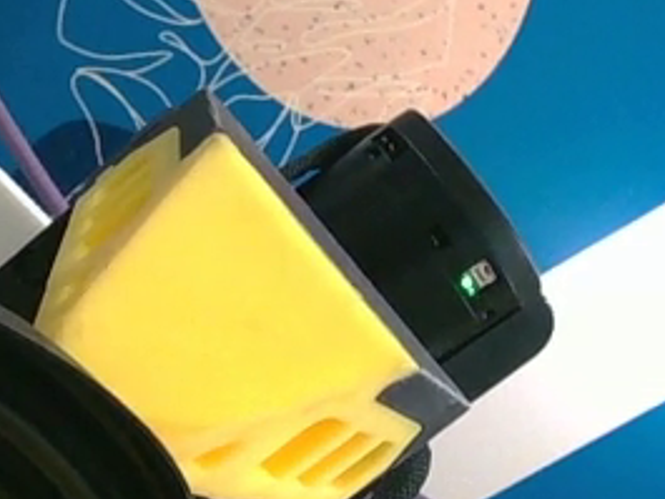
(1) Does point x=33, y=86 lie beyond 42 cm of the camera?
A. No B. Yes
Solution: B. Yes
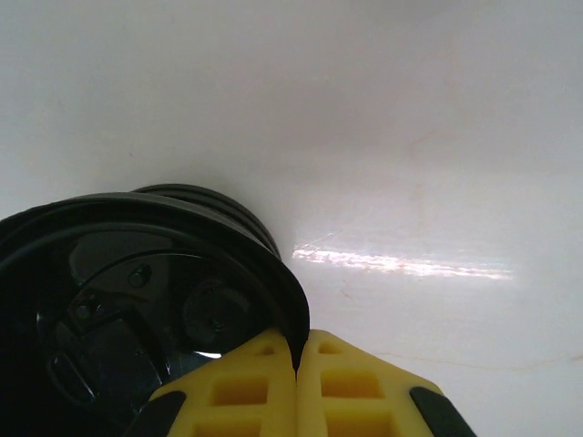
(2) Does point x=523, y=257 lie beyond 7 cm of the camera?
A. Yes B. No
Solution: A. Yes
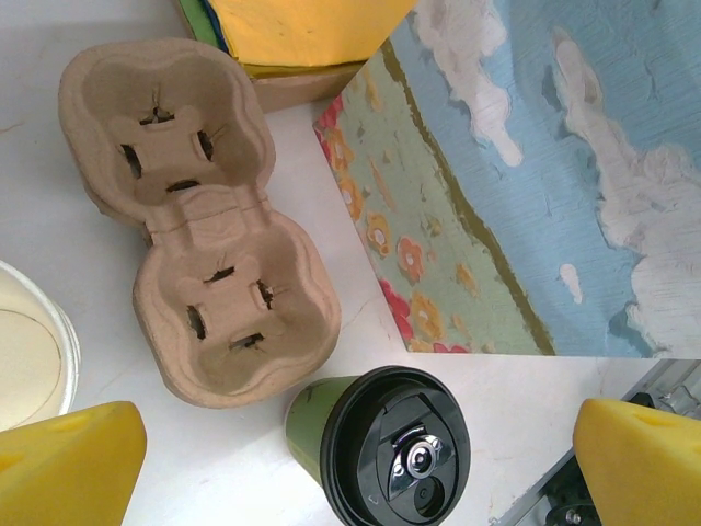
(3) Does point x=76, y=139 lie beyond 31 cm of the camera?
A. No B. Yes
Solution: A. No
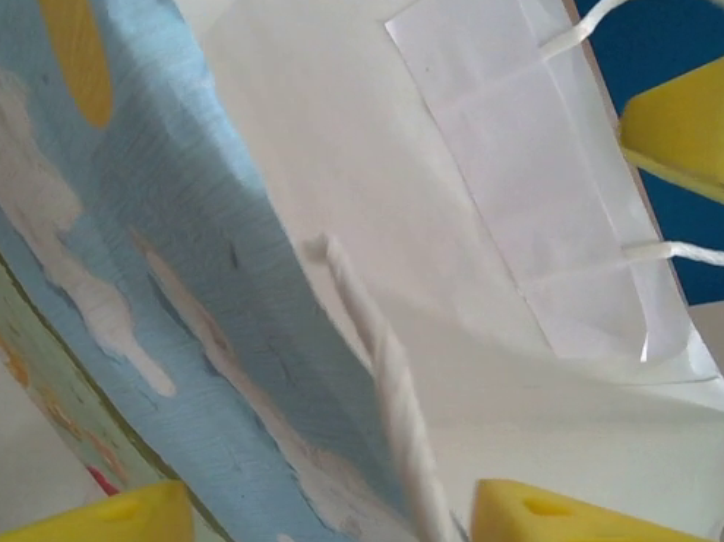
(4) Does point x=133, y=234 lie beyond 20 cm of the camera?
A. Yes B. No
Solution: B. No
